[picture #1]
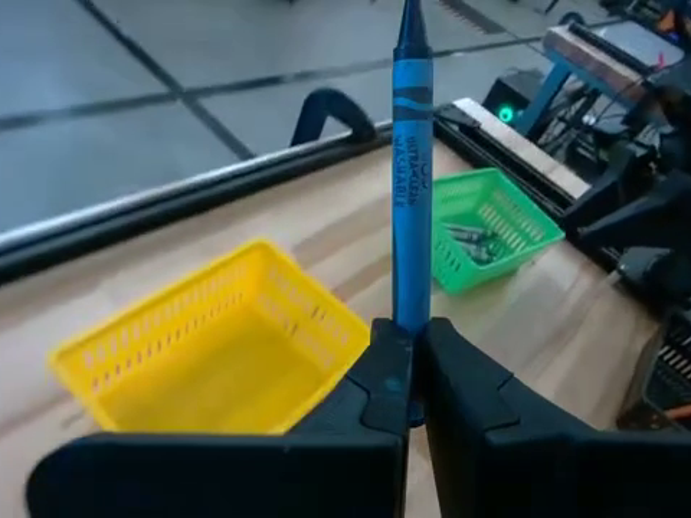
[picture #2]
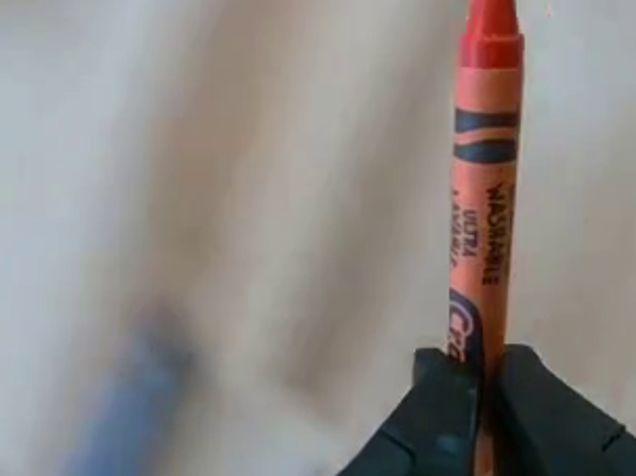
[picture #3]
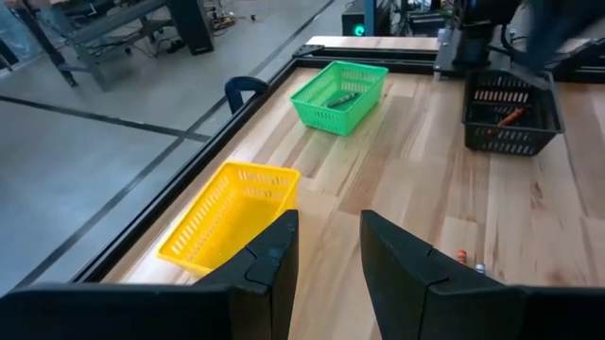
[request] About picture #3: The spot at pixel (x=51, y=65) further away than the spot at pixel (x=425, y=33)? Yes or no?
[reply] Yes
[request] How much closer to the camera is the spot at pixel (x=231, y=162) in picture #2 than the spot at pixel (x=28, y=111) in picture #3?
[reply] 108.2 inches
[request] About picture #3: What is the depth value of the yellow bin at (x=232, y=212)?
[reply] 16.3 inches
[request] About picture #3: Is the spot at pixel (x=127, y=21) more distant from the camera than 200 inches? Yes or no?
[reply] No
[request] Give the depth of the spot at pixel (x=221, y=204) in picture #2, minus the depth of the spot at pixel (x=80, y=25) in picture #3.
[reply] -105.0 inches
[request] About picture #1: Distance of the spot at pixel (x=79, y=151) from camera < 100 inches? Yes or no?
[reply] Yes
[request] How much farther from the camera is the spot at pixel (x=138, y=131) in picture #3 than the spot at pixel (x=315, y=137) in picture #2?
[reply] 85.3 inches
